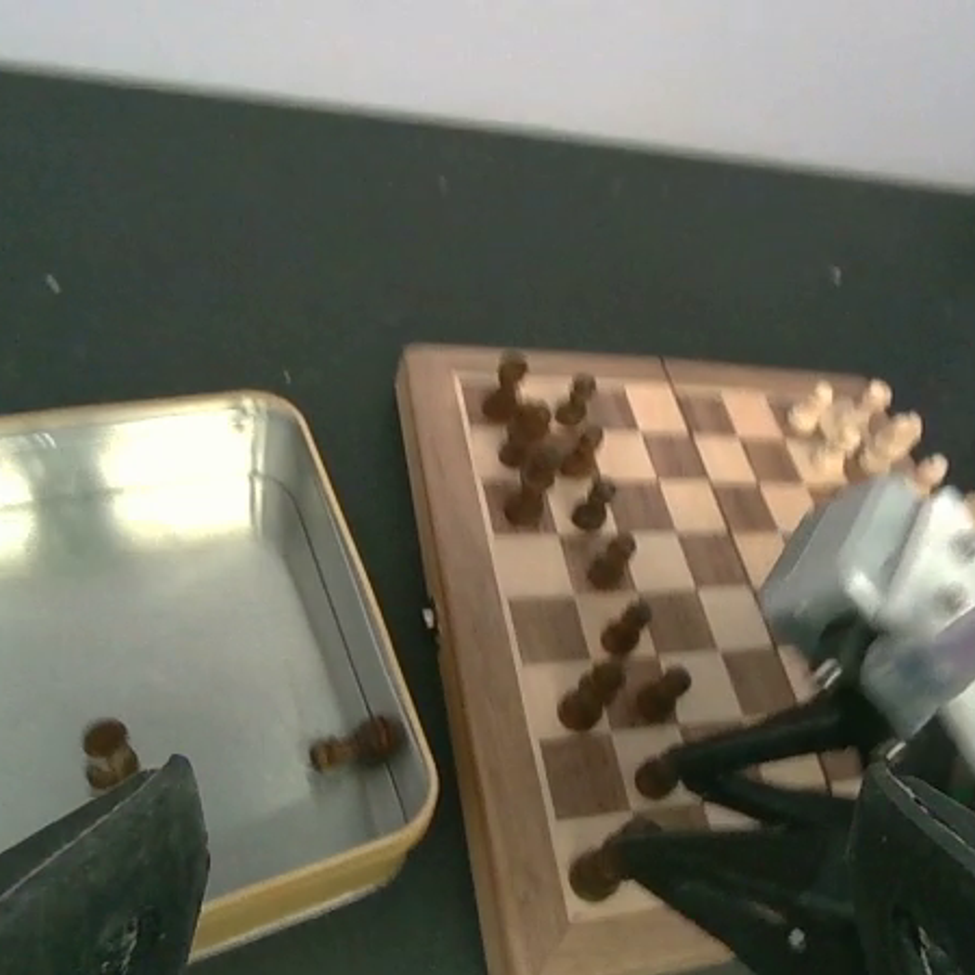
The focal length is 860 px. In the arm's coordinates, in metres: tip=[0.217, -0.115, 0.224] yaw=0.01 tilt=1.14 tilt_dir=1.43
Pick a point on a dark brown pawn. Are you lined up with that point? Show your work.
Dark brown pawn: pixel (501, 401)
Where the gripper would land if lowered straight down: below the image
Error right in the image ≈ 0.040 m
Error up in the image ≈ 0.260 m
Image right, in the arm's axes = (cos(yaw), sin(yaw)) = (cos(0.01), sin(0.01)) = (1.000, 0.010)
Image up, in the arm's axes = (-sin(yaw), cos(yaw)) = (-0.010, 1.000)
Move = error right × image right + error up × image up = 0.040 × (1.000, 0.010) + 0.260 × (-0.010, 1.000) = (0.037, 0.260) m
Goal = tip + move = (0.217, -0.115) + (0.037, 0.260) = (0.254, 0.145) m
Length of the move = √(0.037² + 0.260²) = 0.263 m
Lined up (within 0.02 m)? 0.263 ≥ 0.02, so no
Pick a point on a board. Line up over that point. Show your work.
Board: pixel (711, 477)
Where the gripper would land if lowered straight down: below the image
Error right in the image ≈ 0.150 m
Error up in the image ≈ 0.249 m
Image right, in the arm's axes = (cos(yaw), sin(yaw)) = (cos(0.01), sin(0.01)) = (1.000, 0.010)
Image up, in the arm's axes = (-sin(yaw), cos(yaw)) = (-0.010, 1.000)
Move = error right × image right + error up × image up = 0.150 × (1.000, 0.010) + 0.249 × (-0.010, 1.000) = (0.148, 0.251) m
Goal = tip + move = (0.217, -0.115) + (0.148, 0.251) = (0.365, 0.136) m
Length of the move = √(0.148² + 0.251²) = 0.291 m
Already lined up (within 0.02 m)? 0.291 ≥ 0.02, so no
